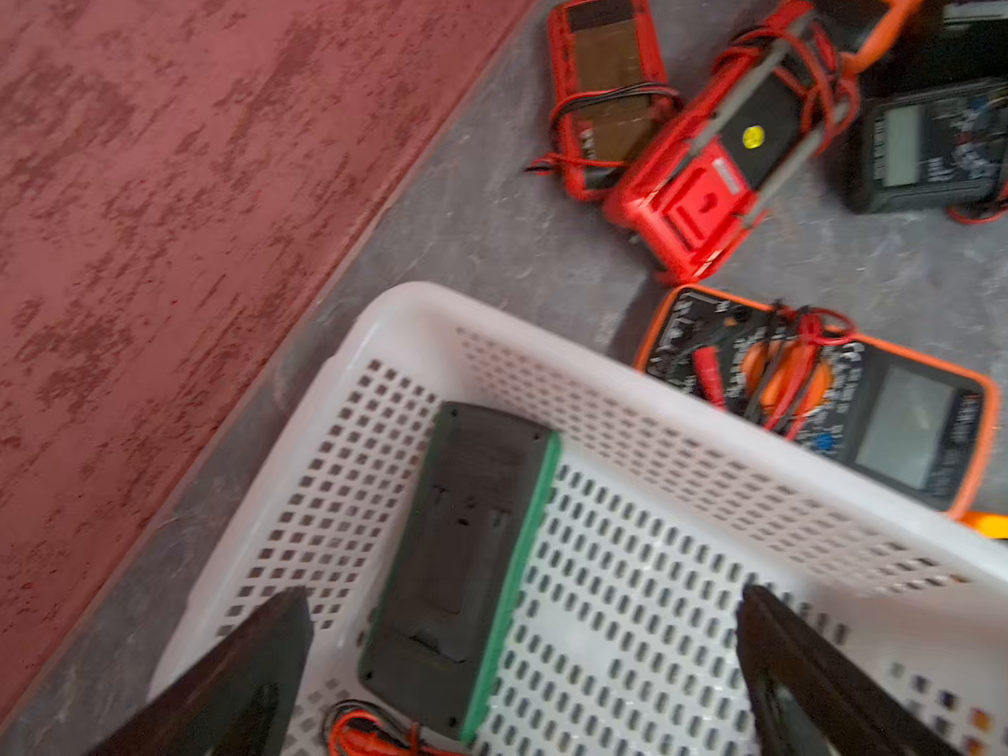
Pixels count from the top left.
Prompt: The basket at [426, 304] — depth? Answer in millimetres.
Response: 248 millimetres.

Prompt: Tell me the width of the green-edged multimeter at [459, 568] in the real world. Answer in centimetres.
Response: 7.7 centimetres.

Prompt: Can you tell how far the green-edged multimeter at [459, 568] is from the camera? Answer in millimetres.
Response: 263 millimetres.

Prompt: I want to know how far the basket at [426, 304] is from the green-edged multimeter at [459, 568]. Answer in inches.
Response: 5.8 inches.

